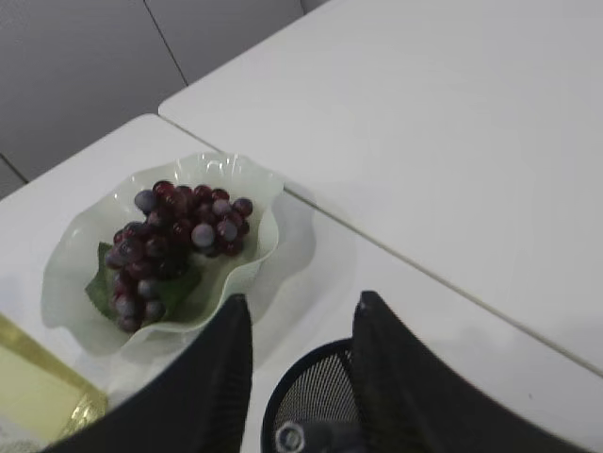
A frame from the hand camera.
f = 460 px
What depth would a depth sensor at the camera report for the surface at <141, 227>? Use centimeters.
Depth: 35 cm.
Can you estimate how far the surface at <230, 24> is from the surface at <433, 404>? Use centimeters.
120 cm
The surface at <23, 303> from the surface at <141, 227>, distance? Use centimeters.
Somewhere around 21 cm.
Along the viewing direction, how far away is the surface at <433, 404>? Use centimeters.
About 7 cm from the camera.
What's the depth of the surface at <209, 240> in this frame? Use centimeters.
About 37 cm from the camera.
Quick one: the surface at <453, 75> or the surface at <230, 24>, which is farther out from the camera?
The surface at <230, 24> is further away.
